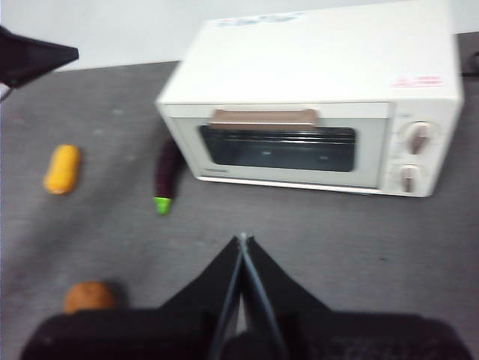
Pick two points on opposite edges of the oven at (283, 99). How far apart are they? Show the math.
True span ≈ 36.0 cm
Edge pixels: (157, 99), (462, 99)
Apparent span = 462 - 157 = 305 px
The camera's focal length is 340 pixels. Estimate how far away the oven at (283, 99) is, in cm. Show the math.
Depth = focal length × true span / apparent span = 340 × 36.0 / 305 = 40.1 cm
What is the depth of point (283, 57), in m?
0.454
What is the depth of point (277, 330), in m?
0.073
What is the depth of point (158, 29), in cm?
82.8
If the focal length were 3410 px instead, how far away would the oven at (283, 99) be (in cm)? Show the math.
Depth = focal length × true span / apparent span = 3410 × 36.0 / 305 = 402.5 cm
